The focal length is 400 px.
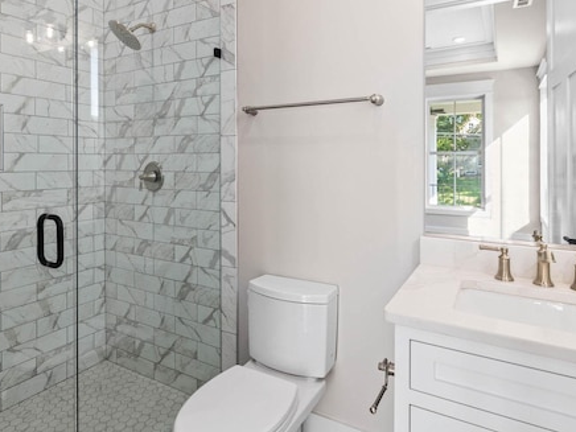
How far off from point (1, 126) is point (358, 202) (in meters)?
1.63

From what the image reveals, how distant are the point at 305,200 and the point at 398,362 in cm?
86

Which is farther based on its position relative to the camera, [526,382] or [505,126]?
[505,126]

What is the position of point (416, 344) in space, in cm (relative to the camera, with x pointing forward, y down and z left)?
(95, 30, -30)

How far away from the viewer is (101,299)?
1.95 m

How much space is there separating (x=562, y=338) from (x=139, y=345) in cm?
179

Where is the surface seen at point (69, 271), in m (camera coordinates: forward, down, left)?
(1.87, 0.27, 1.05)

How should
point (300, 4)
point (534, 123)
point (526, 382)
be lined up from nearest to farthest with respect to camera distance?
1. point (526, 382)
2. point (534, 123)
3. point (300, 4)

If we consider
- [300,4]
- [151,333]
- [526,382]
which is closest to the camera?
[526,382]

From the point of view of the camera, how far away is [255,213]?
1.84m

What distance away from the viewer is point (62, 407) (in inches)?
70.0

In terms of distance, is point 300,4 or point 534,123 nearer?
point 534,123

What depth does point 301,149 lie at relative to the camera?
170cm

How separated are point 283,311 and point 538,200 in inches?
38.2

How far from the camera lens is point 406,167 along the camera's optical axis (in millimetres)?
1488

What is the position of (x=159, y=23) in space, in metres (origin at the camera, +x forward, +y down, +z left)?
(1.85, -0.90, 0.61)

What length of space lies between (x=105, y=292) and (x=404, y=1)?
6.08ft

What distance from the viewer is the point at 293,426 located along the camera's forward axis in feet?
4.34

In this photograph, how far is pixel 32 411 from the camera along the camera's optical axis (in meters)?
1.77

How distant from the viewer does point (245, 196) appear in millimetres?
1871

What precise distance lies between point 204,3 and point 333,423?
2005 millimetres

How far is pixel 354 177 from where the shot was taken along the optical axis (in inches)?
62.3

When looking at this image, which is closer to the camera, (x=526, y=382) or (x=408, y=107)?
(x=526, y=382)
